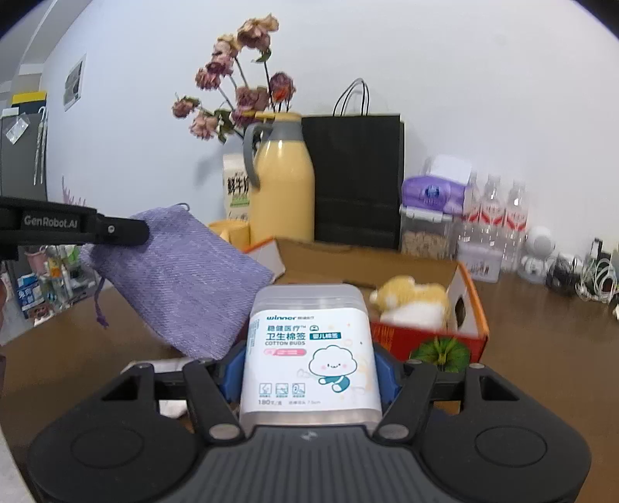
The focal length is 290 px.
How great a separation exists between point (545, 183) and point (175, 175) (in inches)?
46.99

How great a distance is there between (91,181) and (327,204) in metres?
1.510

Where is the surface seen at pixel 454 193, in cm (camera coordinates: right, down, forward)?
(27.9, -16.6, 49.1)

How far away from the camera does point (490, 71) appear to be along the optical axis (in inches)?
17.94

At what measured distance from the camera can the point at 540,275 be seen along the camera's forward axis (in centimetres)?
53.6

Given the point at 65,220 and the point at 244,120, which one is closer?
the point at 65,220

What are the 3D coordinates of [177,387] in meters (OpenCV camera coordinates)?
(-0.044, 0.036, 0.083)

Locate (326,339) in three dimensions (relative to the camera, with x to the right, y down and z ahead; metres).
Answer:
(0.007, 0.024, 0.116)

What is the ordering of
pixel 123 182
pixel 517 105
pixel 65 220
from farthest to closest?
1. pixel 123 182
2. pixel 517 105
3. pixel 65 220

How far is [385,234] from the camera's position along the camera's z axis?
61.6cm

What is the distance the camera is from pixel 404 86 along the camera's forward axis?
0.569 meters

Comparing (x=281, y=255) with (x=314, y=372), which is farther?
(x=281, y=255)

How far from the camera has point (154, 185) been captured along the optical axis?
1031 millimetres

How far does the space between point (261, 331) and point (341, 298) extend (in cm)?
4.1

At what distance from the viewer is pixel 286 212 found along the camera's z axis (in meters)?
0.555

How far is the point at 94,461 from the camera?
0.118 ft

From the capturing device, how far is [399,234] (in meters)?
0.625

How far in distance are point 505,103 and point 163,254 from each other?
29.92 inches

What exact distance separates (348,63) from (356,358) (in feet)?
2.550

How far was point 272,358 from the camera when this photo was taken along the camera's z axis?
10.9cm

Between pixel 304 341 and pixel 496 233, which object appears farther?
pixel 496 233

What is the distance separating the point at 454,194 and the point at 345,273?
0.883 ft

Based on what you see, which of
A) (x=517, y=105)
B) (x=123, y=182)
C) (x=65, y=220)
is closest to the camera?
(x=65, y=220)
